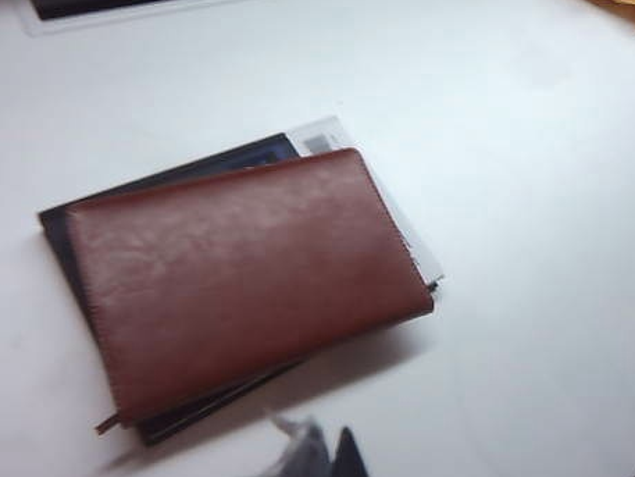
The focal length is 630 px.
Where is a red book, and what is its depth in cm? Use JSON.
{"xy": [245, 271], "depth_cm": 43.5}
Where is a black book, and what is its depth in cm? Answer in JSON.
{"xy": [198, 167], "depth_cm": 49.4}
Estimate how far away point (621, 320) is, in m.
0.567
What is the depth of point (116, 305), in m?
0.399
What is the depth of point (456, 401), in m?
0.480
